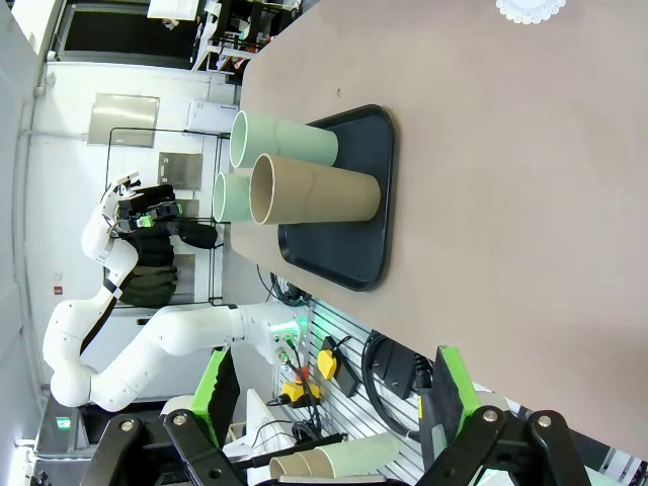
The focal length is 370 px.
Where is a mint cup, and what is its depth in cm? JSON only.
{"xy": [257, 134], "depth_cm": 49.2}
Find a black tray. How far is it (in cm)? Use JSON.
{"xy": [345, 253], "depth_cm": 56.3}
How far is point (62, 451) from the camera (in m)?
2.984
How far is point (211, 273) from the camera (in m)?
4.442
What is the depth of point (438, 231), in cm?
40.3
